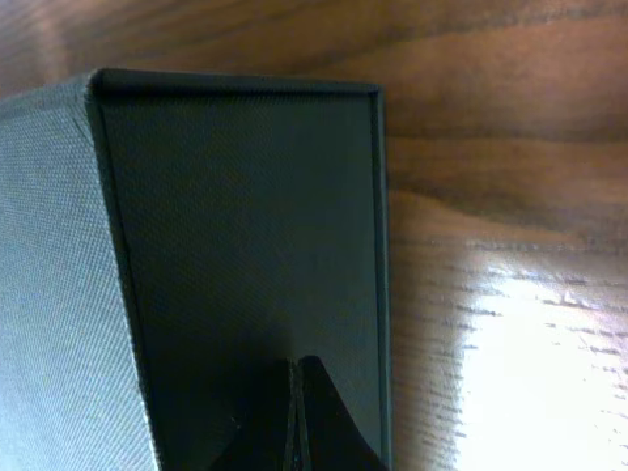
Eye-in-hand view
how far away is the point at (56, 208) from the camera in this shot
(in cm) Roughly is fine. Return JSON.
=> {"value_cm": 7}
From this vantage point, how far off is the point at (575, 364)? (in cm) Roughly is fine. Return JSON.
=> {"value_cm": 11}
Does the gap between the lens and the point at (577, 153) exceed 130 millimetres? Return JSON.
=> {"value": false}
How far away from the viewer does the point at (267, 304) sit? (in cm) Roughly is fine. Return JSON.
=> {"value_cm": 9}
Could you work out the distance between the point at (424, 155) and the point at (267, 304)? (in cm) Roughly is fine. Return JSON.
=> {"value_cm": 6}
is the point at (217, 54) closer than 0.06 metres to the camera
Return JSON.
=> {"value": false}
